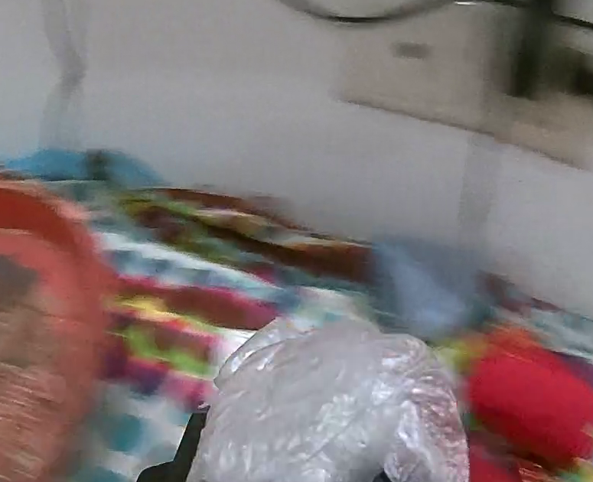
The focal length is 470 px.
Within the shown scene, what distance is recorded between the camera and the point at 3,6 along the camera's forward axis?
1.237 ft

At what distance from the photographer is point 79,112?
41.3 centimetres

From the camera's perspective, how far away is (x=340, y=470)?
0.224 ft

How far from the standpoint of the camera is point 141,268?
0.333 metres

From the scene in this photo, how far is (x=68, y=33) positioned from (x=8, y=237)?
19.6 cm

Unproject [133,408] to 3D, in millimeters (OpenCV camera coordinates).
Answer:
(-90, 91, 237)

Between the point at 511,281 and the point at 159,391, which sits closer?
the point at 159,391

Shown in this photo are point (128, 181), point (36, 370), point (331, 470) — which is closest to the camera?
point (331, 470)

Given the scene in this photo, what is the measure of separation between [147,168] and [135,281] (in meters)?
0.135

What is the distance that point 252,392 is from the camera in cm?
8.6

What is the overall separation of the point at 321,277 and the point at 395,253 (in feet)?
0.250

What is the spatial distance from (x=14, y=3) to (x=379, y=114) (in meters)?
0.377

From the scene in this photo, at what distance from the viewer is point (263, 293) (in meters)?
0.309

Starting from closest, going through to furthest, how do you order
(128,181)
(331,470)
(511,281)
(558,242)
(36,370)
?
(331,470) < (36,370) < (558,242) < (511,281) < (128,181)

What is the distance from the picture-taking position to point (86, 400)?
0.185 m

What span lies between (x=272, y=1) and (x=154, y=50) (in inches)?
4.41

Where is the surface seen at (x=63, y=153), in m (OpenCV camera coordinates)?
(-0.230, -0.094, 0.427)

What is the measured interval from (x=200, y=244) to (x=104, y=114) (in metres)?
0.165

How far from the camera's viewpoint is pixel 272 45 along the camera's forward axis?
0.313m

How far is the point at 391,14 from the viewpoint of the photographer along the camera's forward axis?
0.268 m

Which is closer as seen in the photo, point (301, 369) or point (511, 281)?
point (301, 369)

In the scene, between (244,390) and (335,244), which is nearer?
(244,390)

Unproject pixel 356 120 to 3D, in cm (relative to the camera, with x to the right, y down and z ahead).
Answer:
(4.2, -8.4, 32.0)
